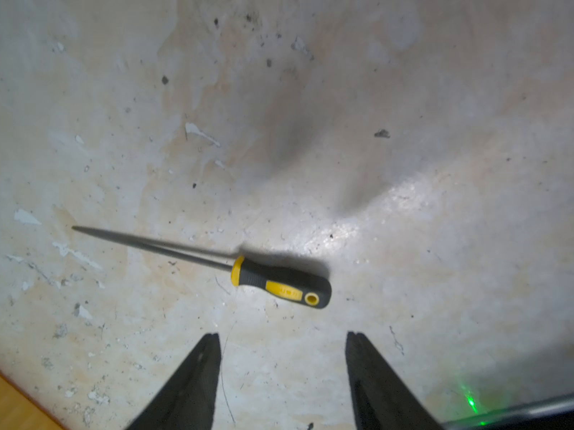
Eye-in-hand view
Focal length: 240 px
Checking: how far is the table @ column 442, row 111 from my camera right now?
approximately 0.118 meters

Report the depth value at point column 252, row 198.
approximately 0.140 meters

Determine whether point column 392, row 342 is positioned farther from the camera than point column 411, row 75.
yes

